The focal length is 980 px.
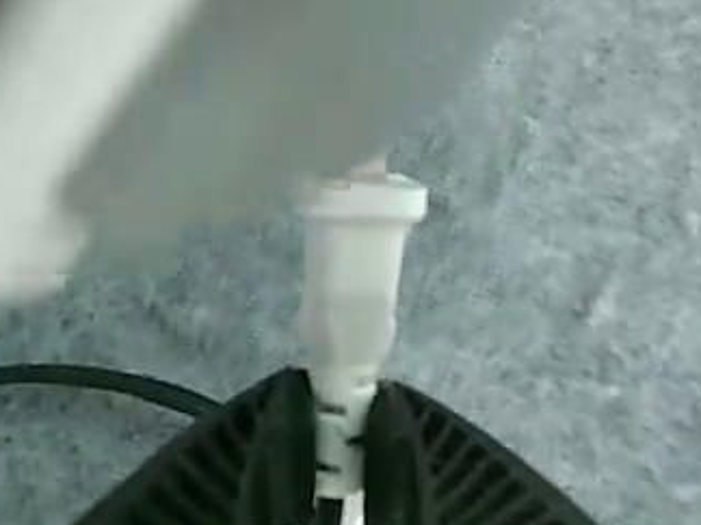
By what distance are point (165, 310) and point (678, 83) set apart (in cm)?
13.3

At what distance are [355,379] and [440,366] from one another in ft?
0.299

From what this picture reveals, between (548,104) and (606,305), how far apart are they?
52 mm

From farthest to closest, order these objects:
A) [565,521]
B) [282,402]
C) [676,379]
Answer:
[676,379] → [282,402] → [565,521]

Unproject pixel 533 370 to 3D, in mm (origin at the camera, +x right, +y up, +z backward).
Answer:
(40, -24, -214)

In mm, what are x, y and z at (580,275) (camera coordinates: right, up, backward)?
(53, -3, -221)

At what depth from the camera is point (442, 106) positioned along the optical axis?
0.234 metres

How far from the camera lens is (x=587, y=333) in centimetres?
21.6

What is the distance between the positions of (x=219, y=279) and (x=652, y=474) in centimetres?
10.3

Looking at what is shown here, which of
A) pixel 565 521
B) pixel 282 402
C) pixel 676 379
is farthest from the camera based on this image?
pixel 676 379

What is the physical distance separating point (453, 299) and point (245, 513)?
11.9 cm

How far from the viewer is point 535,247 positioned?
0.223 metres

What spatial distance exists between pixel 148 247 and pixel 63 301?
0.021m

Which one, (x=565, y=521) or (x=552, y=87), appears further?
(x=552, y=87)

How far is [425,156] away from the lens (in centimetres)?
23.0

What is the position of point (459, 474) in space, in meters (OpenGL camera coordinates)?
(0.012, -0.024, -0.110)

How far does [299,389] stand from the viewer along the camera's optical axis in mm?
128

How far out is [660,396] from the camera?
0.212m

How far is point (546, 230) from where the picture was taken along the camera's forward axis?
22.4 centimetres

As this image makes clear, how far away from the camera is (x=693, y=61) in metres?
0.237

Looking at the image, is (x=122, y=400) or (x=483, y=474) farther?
(x=122, y=400)

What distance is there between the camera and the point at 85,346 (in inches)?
8.65
